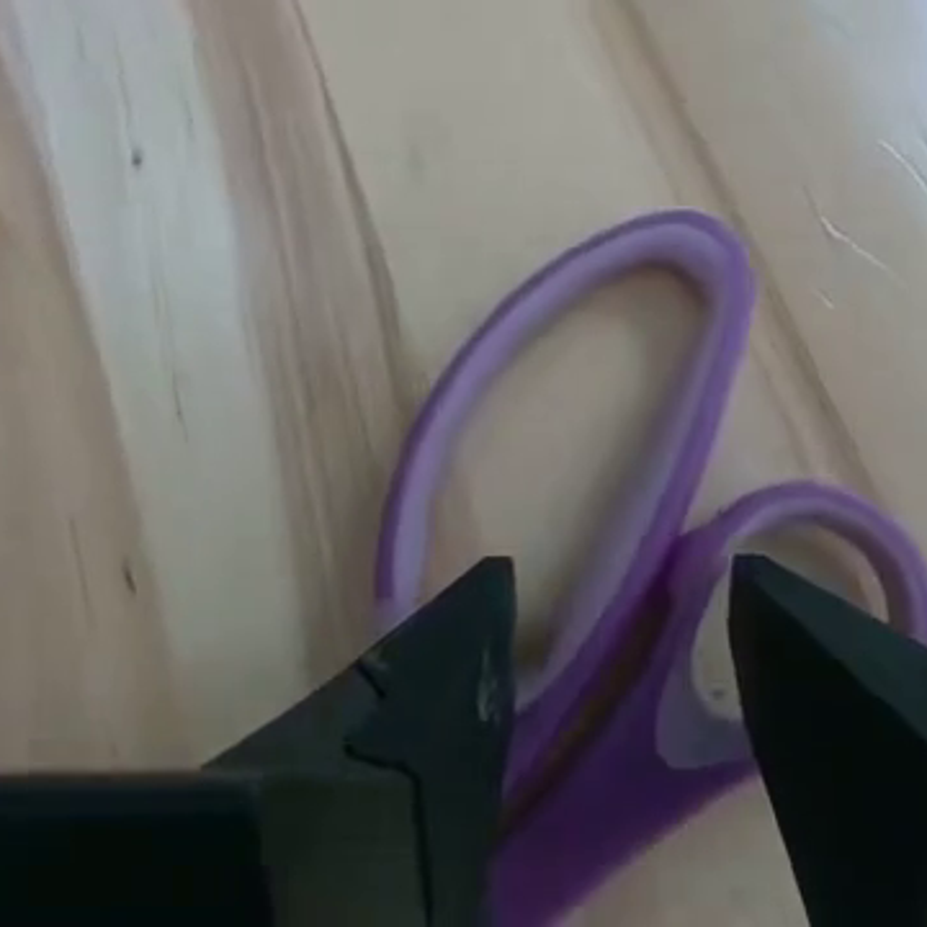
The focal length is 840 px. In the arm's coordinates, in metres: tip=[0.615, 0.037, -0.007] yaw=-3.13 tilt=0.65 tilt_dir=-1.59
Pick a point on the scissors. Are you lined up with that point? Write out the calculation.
Scissors: pixel (657, 758)
Spot straight below the gripper: (642, 603)
Gap right in the image ≈ 0.002 m
Gap up in the image ≈ -0.019 m
Image right, in the arm's axes = (cos(yaw), sin(yaw)) = (cos(-3.13), sin(-3.13)) = (-1.000, -0.012)
Image up, in the arm's axes = (-sin(yaw), cos(yaw)) = (0.012, -1.000)
Move = gap right × image right + gap up × image up = 0.002 × (-1.000, -0.012) + (-0.019) × (0.012, -1.000) = (-0.002, 0.019) m
Target = tip + move = (0.615, 0.037) + (-0.002, 0.019) = (0.613, 0.056) m
Length of the move = √((-0.002)² + 0.019²) = 0.019 m
Lined up (within 0.02 m)? 0.019 < 0.02, so yes
